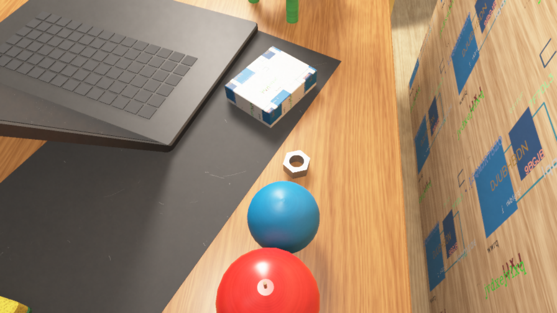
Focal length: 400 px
(1) Estimate the true distance between the box @ (271,86) and the ball @ (283,217).
a: 3.8 inches
b: 7.5 inches
Solution: b
(2) Which one is less deep in the scene, the ball @ (283,217) or the laptop @ (113,69)?
a: the ball
b: the laptop
Solution: a
(3) what depth is the box @ (271,86) at
a: 97.2 inches
b: 32.0 inches
c: 55.7 inches
d: 18.3 inches
Solution: d
(4) How far back from the lens is the nut @ (298,158)?
a: 17.0 inches
b: 8.0 inches
Solution: a
